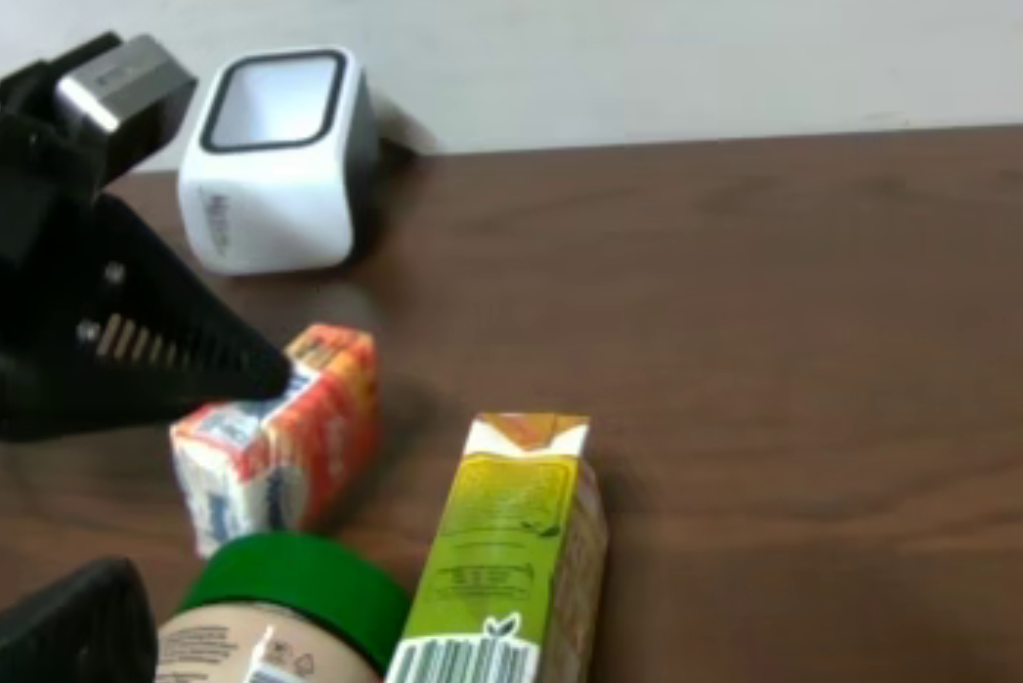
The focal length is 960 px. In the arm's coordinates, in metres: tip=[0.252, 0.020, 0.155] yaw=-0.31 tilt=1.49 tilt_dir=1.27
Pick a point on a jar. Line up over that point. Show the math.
Jar: pixel (282, 631)
Where the gripper would land: below the image
Gap right in the image ≈ -0.090 m
Gap up in the image ≈ 0.090 m
Image right, in the arm's axes = (cos(yaw), sin(yaw)) = (cos(-0.31), sin(-0.31)) = (0.952, -0.305)
Image up, in the arm's axes = (-sin(yaw), cos(yaw)) = (0.305, 0.952)
Move = gap right × image right + gap up × image up = -0.090 × (0.952, -0.305) + 0.090 × (0.305, 0.952) = (-0.058, 0.113) m
New position = tip + move = (0.252, 0.020) + (-0.058, 0.113) = (0.194, 0.133) m
Distance to move = √((-0.058)² + 0.113²) = 0.127 m
Already lined up (within 0.02 m)? 0.127 ≥ 0.02, so no
